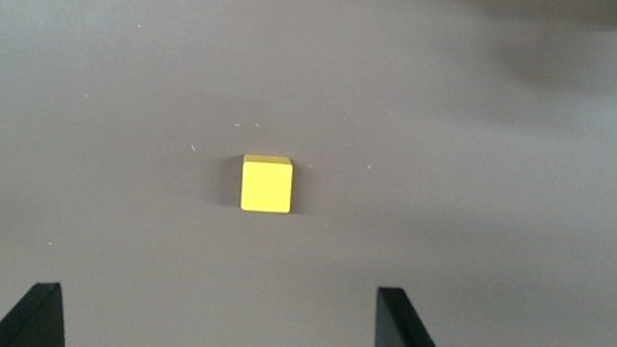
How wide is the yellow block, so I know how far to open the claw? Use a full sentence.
The real width of the yellow block is roughly 5.0 centimeters.
